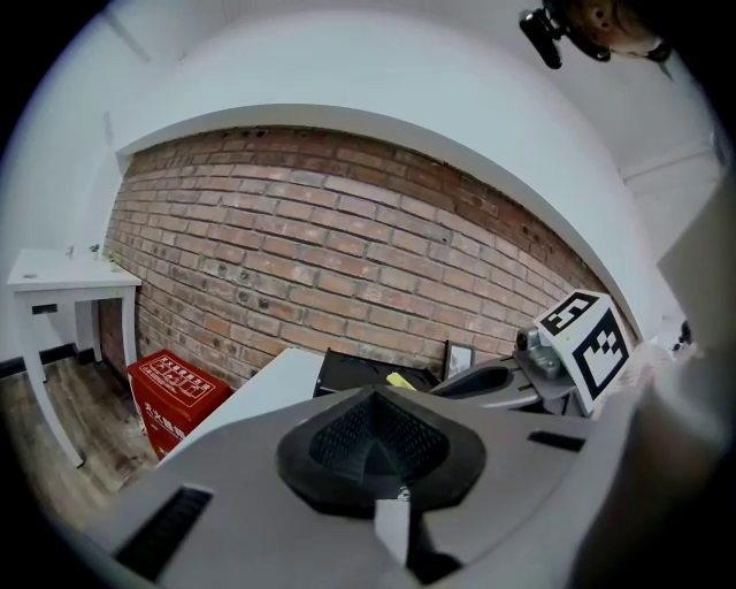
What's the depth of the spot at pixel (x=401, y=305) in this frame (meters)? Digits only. 0.50
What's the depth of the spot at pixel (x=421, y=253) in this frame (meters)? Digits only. 0.50
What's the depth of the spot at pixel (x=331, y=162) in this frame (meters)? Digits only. 0.47
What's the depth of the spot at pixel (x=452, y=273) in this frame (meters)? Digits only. 0.51
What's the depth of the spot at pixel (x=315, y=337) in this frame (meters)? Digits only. 0.48
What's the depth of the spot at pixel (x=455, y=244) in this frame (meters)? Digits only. 0.50
